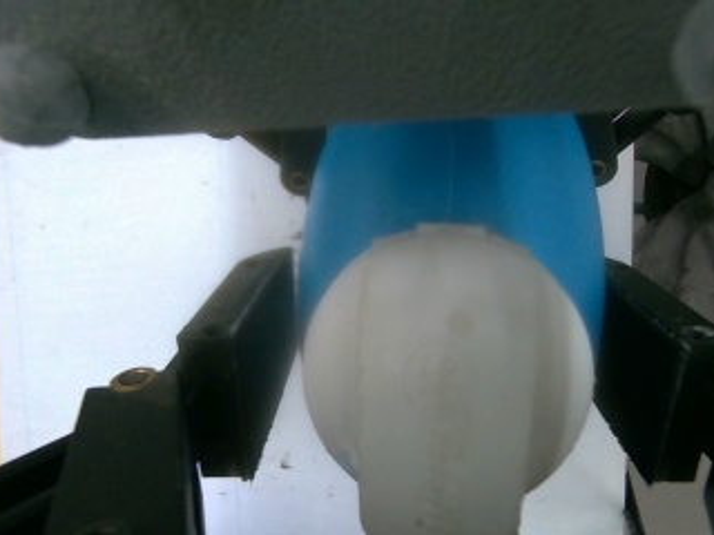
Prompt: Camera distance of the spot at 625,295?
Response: Roughly 97 mm

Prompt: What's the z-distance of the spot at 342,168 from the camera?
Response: Roughly 80 mm

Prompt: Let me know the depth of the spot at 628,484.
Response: Roughly 352 mm

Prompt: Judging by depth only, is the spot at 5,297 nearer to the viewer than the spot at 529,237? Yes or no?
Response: No

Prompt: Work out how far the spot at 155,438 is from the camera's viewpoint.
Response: Roughly 73 mm

